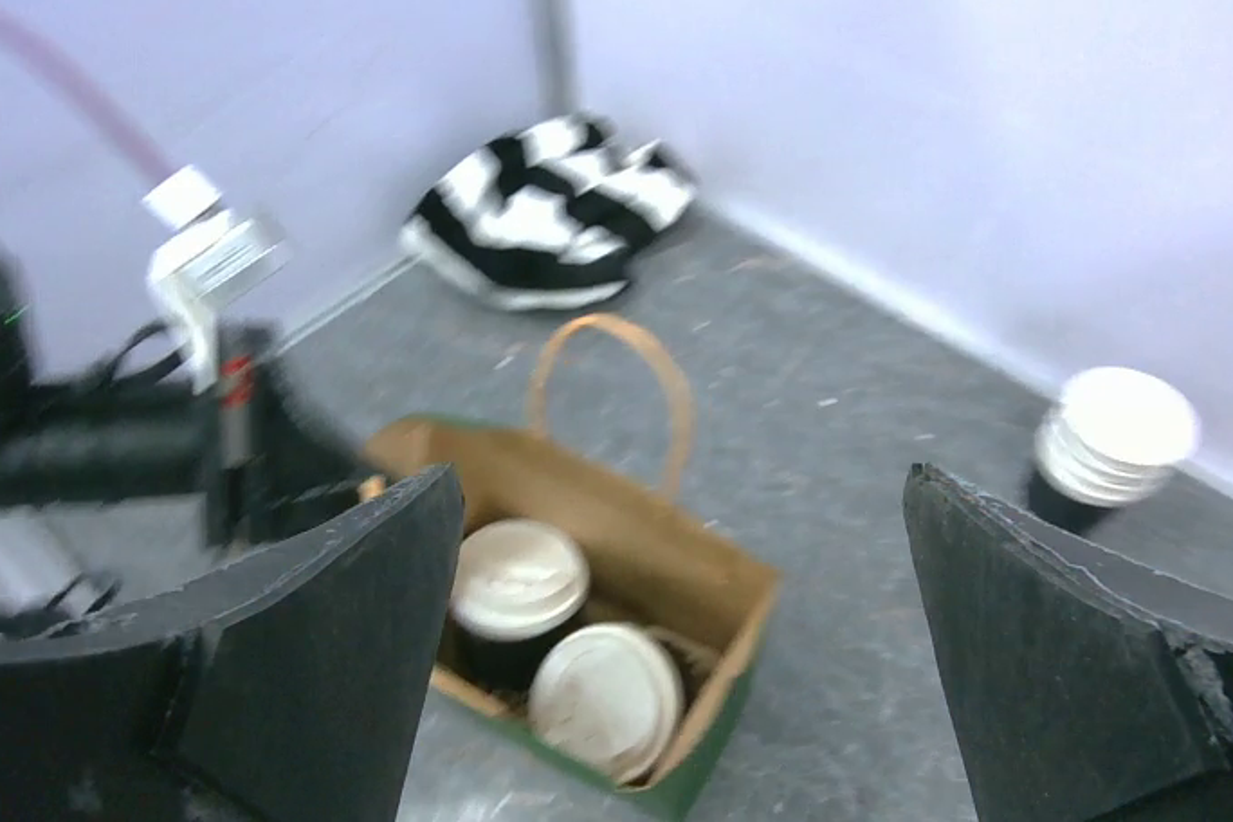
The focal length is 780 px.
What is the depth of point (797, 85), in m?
0.785
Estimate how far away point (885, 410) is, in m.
0.761
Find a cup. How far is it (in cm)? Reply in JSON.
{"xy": [521, 565], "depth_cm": 50.6}
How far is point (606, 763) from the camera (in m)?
0.434
